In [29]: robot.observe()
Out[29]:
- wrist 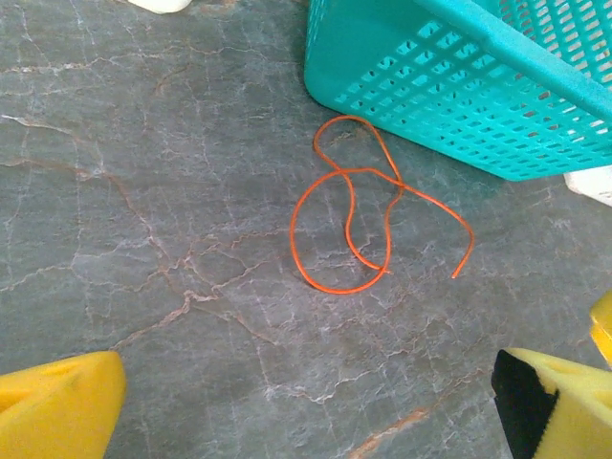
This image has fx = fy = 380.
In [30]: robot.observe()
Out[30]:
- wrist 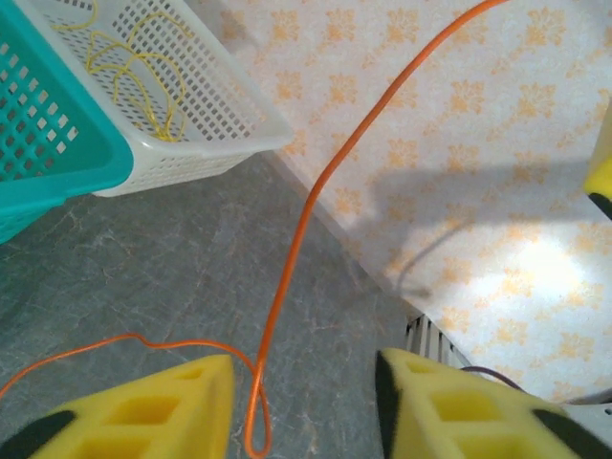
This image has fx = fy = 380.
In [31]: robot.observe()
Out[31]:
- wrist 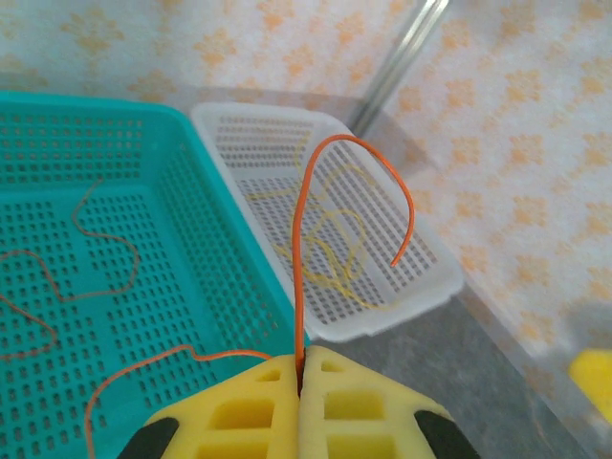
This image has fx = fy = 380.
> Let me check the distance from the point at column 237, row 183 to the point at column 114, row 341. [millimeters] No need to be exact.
The distance from the point at column 237, row 183 to the point at column 114, row 341 is 287 millimetres.
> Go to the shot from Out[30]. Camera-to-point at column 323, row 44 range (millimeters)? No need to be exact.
The point at column 323, row 44 sits 604 millimetres from the camera.
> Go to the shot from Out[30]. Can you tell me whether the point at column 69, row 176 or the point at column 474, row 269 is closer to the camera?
When the point at column 69, row 176 and the point at column 474, row 269 are compared by distance to the camera, the closer is the point at column 69, row 176.
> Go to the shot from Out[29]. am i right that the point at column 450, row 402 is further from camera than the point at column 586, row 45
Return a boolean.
False
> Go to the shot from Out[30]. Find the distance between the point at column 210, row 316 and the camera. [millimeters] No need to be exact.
From where the picture was taken, the point at column 210, row 316 is about 341 millimetres away.
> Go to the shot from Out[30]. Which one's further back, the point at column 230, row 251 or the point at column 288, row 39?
Measured from the camera, the farther of the point at column 230, row 251 and the point at column 288, row 39 is the point at column 288, row 39.
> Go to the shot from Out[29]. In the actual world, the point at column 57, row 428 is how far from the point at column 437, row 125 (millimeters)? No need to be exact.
The point at column 437, row 125 lies at a distance from the point at column 57, row 428 of about 225 millimetres.
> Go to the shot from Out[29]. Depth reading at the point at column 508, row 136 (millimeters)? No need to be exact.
The camera sees the point at column 508, row 136 at a depth of 225 millimetres.
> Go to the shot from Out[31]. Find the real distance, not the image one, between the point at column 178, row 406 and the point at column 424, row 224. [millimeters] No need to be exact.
As the crow flies, the point at column 178, row 406 to the point at column 424, row 224 is 492 millimetres.
